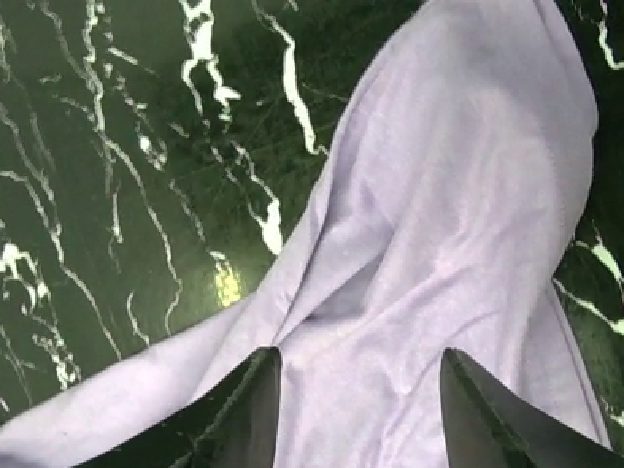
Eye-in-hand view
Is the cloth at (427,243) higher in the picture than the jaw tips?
yes

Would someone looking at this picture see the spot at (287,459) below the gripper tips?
yes

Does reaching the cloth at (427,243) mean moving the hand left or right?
right

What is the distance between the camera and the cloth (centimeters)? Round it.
27

